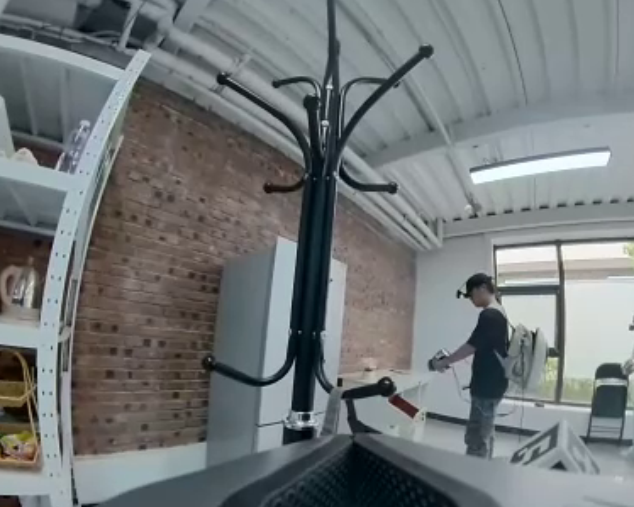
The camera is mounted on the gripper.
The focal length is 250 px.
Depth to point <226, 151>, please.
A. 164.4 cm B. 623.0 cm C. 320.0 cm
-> A
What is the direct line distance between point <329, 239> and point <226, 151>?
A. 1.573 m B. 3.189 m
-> A
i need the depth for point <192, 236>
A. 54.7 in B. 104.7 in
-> A
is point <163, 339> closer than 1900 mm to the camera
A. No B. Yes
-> B
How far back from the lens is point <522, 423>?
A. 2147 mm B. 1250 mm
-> A
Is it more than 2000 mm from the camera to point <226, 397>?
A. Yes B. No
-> B
